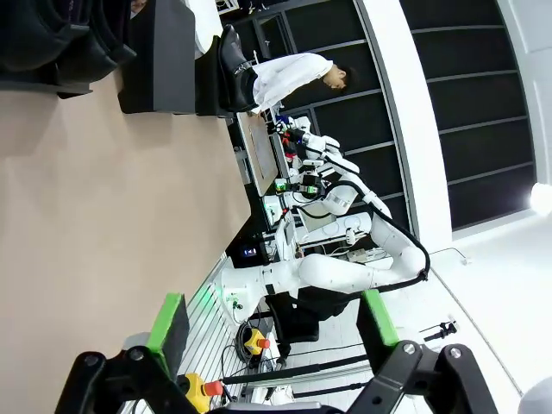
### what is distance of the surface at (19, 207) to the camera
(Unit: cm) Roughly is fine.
around 25 centimetres

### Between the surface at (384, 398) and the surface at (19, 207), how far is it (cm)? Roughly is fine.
around 35 centimetres

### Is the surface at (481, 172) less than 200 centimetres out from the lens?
no

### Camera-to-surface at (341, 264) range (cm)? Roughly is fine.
around 101 centimetres

